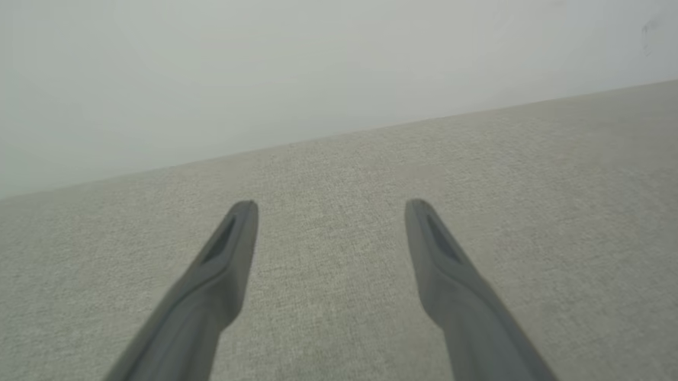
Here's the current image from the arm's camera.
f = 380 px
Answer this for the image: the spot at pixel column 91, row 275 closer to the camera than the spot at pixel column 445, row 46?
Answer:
Yes.
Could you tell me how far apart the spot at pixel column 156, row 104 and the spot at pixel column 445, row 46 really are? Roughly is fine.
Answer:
~43 centimetres.
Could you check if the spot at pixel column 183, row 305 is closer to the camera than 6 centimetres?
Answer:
No.
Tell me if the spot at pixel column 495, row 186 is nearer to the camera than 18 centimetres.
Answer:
No.
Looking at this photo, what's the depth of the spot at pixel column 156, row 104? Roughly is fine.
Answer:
~51 centimetres.
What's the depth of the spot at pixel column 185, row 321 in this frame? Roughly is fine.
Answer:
~8 centimetres.
